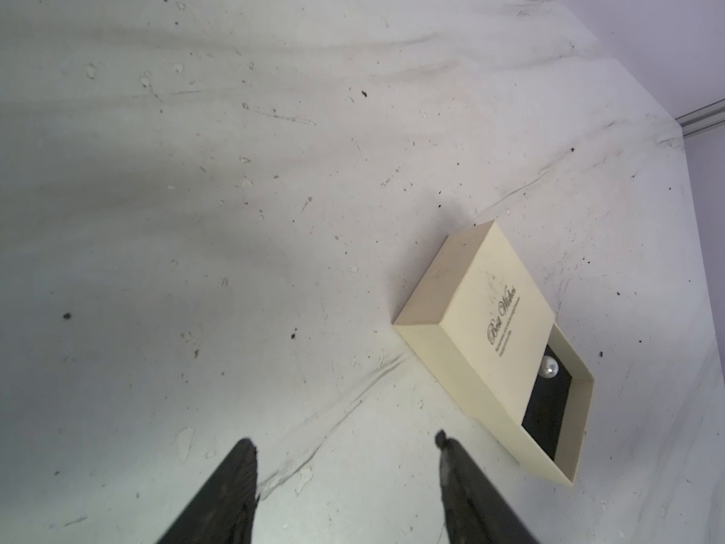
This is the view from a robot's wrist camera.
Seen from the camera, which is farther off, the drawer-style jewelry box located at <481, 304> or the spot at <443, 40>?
the spot at <443, 40>
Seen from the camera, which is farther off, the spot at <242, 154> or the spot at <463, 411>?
the spot at <463, 411>
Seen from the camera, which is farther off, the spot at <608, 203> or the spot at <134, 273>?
the spot at <608, 203>
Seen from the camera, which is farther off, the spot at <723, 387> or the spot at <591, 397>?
the spot at <723, 387>
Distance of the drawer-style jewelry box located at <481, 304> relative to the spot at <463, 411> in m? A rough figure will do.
0.07 metres
